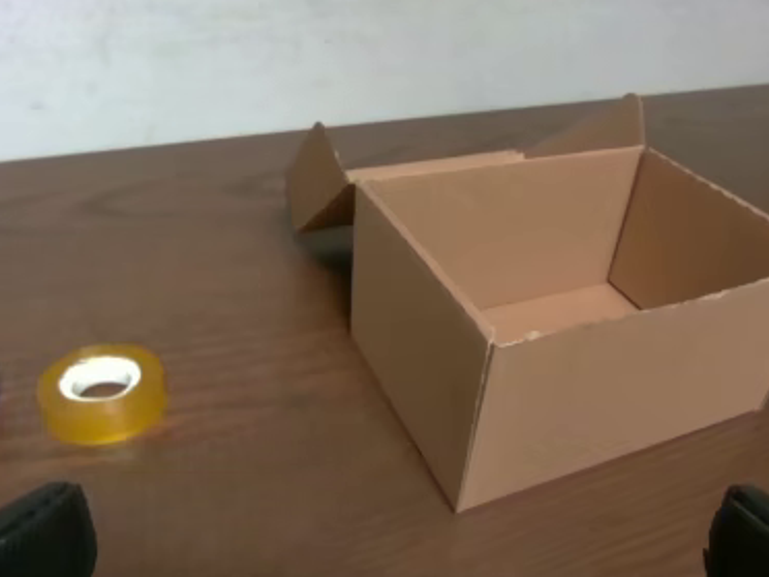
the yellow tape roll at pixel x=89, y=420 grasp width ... 0.056 m
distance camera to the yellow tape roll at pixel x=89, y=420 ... 0.308 m
